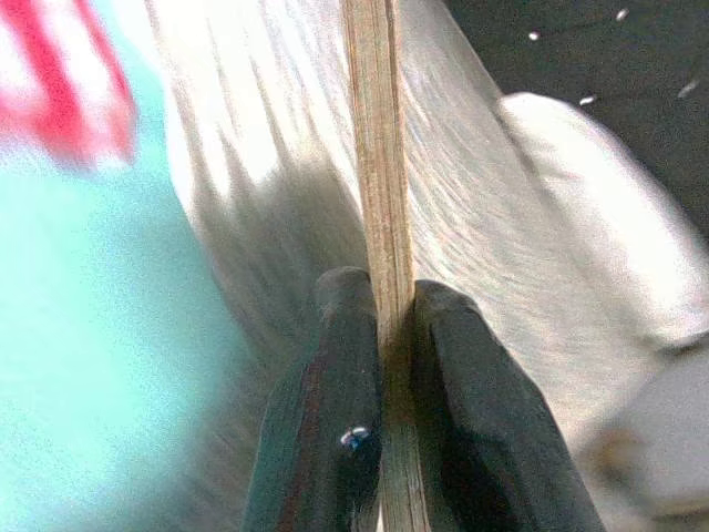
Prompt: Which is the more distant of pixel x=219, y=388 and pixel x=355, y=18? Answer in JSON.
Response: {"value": "pixel x=219, y=388"}

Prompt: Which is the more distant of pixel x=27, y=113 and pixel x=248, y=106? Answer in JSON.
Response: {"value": "pixel x=248, y=106"}

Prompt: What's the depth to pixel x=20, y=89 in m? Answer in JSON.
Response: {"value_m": 0.130}

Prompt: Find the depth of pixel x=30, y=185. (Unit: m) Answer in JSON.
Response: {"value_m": 0.120}

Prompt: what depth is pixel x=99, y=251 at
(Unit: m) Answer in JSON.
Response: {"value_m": 0.125}

